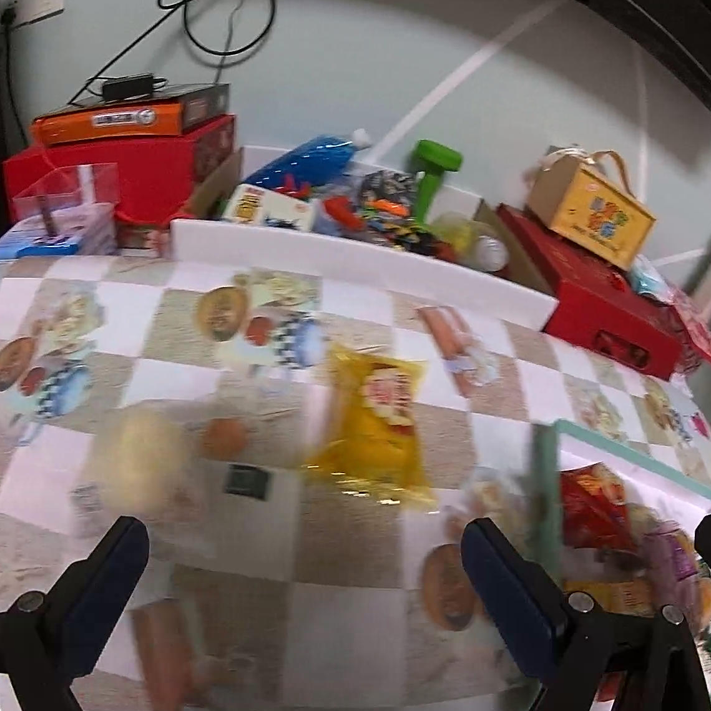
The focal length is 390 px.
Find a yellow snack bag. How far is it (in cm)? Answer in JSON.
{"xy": [376, 431], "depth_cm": 19.6}
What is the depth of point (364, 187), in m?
0.493
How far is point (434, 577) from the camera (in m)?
0.196
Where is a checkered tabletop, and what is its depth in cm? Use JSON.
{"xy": [354, 621], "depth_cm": 17.7}
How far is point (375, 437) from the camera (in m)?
0.195
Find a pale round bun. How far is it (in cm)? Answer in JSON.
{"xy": [142, 456], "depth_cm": 18.0}
